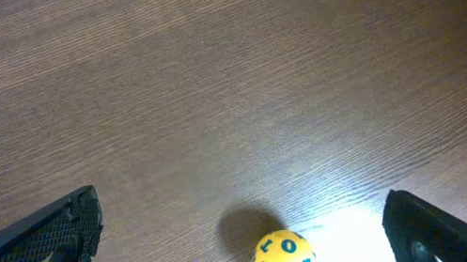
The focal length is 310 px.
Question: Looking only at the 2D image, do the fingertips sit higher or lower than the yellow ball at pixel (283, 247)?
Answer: Higher.

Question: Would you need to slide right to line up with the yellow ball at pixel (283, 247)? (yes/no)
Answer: Yes.

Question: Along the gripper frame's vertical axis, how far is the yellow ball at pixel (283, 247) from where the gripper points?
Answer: 17.9 centimetres down.

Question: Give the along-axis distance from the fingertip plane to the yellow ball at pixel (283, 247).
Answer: About 12.6 centimetres.

